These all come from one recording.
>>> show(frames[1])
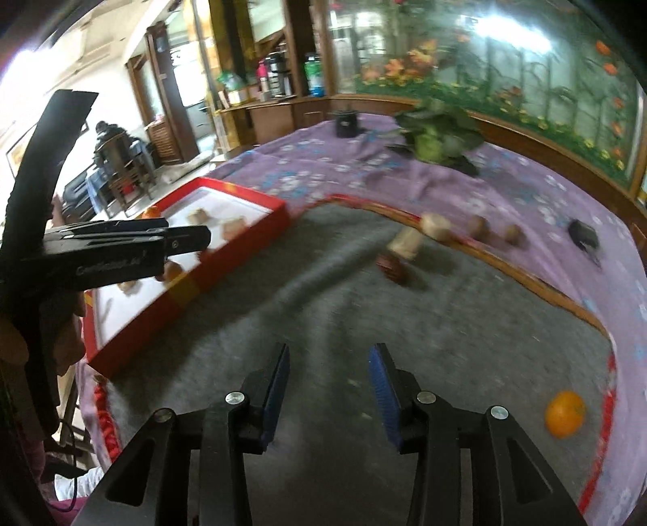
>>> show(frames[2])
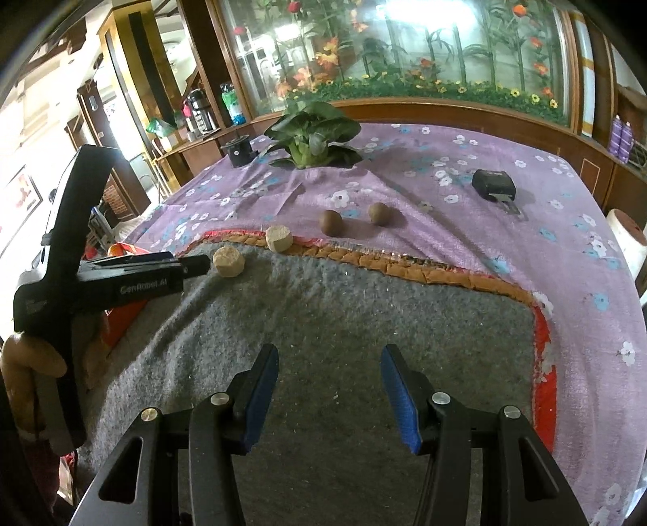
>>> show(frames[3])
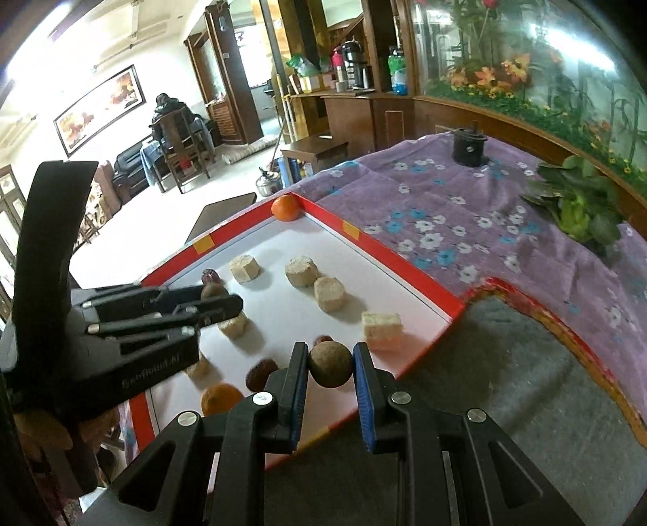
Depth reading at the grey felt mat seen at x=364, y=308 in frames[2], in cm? 18.0
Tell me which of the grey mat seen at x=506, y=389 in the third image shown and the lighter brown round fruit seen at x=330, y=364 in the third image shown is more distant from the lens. grey mat
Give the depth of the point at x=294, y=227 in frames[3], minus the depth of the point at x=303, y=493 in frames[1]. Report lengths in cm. 18.8
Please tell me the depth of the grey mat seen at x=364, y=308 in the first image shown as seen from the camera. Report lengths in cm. 19.2
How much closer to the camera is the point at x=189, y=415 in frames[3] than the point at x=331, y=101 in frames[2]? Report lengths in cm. 96.4
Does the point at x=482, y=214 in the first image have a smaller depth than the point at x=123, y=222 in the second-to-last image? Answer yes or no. Yes.
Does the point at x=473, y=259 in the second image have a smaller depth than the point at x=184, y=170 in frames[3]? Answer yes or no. Yes.
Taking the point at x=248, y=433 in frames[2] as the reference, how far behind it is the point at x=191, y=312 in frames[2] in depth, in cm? 15.0
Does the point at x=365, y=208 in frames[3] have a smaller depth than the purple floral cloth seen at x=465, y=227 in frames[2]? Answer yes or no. No.
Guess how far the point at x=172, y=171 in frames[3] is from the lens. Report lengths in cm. 228.4
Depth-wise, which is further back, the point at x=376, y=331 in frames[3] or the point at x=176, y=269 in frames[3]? point at x=176, y=269 in frames[3]
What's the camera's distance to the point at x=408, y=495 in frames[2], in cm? 9.4
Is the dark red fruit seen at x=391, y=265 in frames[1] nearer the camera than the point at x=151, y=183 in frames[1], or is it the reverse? dark red fruit seen at x=391, y=265 in frames[1]
